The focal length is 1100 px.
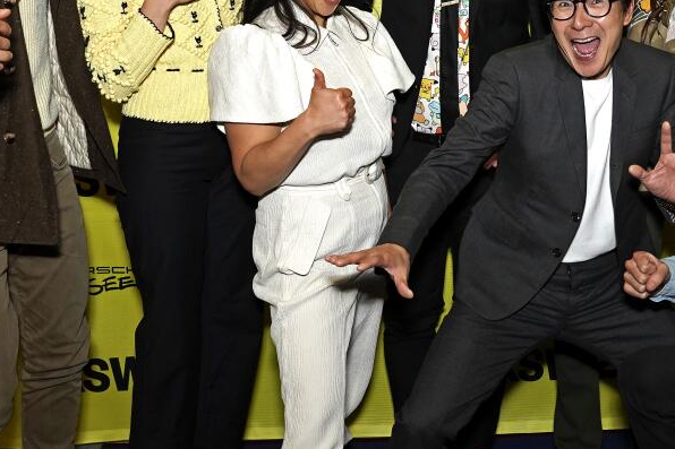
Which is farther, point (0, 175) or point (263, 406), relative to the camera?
point (263, 406)

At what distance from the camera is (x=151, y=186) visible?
2789 mm

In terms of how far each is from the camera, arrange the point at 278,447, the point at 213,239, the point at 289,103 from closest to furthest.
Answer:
the point at 289,103 < the point at 213,239 < the point at 278,447

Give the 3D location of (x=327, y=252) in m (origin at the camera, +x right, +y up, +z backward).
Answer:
(-0.02, -0.06, -2.49)

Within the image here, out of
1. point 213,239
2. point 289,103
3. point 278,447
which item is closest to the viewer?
point 289,103

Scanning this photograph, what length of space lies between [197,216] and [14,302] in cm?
48

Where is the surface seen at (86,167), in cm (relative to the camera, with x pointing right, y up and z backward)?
(-62, 14, -281)

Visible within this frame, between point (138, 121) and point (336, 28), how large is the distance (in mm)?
563

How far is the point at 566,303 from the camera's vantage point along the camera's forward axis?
265 centimetres

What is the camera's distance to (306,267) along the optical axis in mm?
2453

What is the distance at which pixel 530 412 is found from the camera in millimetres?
3722

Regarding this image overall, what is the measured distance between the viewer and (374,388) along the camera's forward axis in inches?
147

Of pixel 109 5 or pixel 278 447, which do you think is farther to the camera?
pixel 278 447

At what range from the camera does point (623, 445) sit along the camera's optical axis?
139 inches

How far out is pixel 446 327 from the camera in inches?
106

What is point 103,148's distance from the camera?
277cm

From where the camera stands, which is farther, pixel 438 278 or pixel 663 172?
pixel 438 278

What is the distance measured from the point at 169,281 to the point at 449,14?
1009 millimetres

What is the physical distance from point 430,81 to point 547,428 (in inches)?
54.1

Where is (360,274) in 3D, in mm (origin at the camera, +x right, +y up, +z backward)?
(56, -116, -2598)

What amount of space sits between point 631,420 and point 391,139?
90 centimetres

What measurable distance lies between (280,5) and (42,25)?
60cm

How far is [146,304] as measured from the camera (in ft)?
9.41
